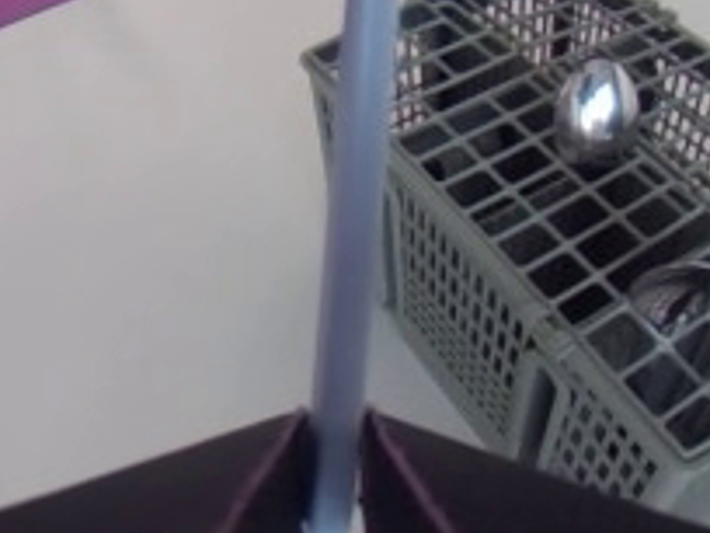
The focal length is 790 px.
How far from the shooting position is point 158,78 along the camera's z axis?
1.669 ft

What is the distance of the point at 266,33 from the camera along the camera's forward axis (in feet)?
1.752

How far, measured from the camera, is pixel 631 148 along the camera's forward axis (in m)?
0.256

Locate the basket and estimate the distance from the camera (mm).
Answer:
(659, 245), 236 mm

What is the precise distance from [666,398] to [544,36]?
0.168m

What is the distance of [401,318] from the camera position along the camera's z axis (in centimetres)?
35.0

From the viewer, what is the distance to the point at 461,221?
0.247 meters

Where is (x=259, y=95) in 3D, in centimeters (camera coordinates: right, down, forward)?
(-6.0, -10.7, 48.7)

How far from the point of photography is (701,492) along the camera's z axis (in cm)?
23.3

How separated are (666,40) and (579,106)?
93 millimetres

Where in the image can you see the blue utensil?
(374, 88)

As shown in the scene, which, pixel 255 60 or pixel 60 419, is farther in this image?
pixel 255 60

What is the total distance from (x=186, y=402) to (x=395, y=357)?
97 mm

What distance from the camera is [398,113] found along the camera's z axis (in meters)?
0.287

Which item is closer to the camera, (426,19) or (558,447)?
(558,447)

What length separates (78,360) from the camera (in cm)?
36.8

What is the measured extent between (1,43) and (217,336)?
1.158 feet

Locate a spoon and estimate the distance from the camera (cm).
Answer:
(589,102), 24.8 cm

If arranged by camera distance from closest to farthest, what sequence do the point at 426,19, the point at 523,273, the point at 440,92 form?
1. the point at 523,273
2. the point at 440,92
3. the point at 426,19

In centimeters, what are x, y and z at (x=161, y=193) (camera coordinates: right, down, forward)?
(-10.9, -4.1, 43.8)
